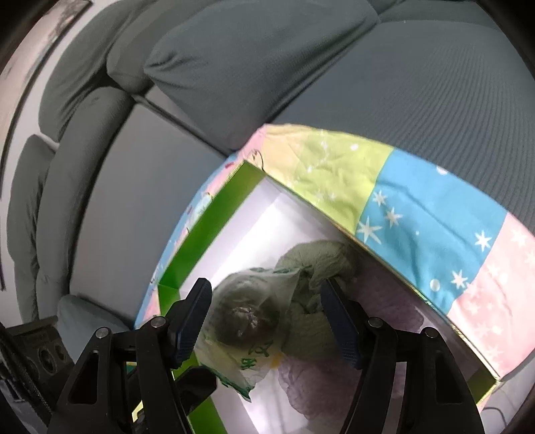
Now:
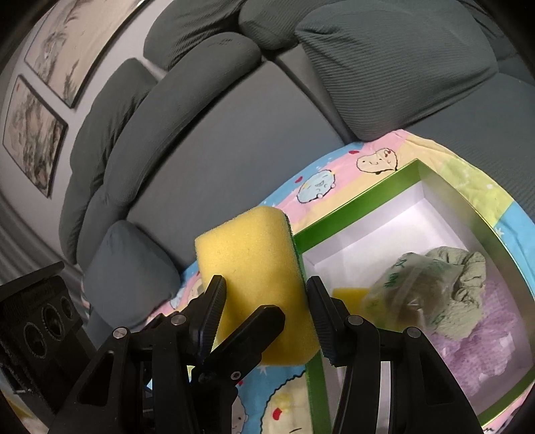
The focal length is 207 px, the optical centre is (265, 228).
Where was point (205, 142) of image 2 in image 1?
[104, 202]
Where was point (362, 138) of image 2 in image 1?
[233, 148]
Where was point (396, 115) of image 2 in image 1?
[253, 113]
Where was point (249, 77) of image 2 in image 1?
[123, 127]
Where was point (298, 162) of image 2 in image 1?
[187, 192]
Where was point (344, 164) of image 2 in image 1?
[218, 182]
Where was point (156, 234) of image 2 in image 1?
[98, 298]
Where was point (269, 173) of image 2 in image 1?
[165, 212]
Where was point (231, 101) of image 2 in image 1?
[114, 156]
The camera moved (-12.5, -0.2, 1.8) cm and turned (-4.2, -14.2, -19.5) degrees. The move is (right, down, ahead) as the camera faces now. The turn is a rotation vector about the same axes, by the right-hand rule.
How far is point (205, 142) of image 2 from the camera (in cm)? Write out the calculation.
Same point in image 1: (104, 202)
Lens distortion: too large to triangulate
Depth by eye: about 56.0 cm
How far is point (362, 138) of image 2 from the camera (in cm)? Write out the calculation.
Same point in image 1: (233, 148)
Lens distortion: too large to triangulate
Depth by eye: about 42.8 cm
